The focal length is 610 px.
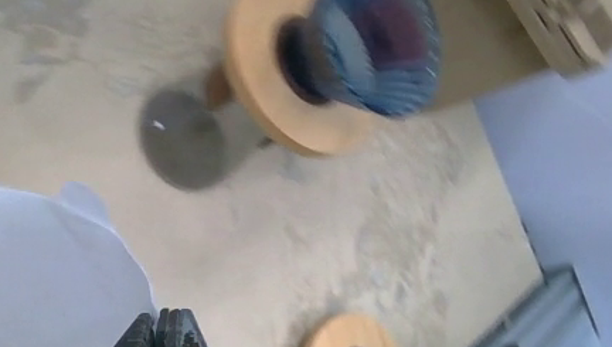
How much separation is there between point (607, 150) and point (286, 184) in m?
0.455

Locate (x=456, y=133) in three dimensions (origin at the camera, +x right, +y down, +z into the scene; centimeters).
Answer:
(17.6, -4.6, 77.9)

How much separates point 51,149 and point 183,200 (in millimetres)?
110

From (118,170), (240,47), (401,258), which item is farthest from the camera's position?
(401,258)

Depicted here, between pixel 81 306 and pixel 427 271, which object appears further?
pixel 427 271

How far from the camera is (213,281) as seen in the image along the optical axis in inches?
18.28

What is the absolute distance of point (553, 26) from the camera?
22.99 inches

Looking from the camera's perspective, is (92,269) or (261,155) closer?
(92,269)

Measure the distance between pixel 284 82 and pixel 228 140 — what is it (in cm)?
16.2

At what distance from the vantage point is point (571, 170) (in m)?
0.838

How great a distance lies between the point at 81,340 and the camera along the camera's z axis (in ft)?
0.567

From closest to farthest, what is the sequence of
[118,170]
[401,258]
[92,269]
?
1. [92,269]
2. [118,170]
3. [401,258]

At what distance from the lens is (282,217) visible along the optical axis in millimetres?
536

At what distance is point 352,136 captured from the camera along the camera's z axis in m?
0.397

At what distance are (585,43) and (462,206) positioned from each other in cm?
22.2

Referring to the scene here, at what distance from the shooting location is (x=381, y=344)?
539 mm

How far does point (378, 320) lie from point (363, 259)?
59 millimetres

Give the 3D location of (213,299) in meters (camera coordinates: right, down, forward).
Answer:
(-0.072, 0.097, 0.460)

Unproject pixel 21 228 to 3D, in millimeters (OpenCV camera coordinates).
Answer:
(-84, 16, 169)

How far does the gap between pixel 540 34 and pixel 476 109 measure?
295 millimetres

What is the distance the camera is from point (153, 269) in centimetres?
43.0

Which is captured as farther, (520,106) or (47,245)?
(520,106)

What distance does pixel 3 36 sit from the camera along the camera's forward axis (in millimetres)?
399
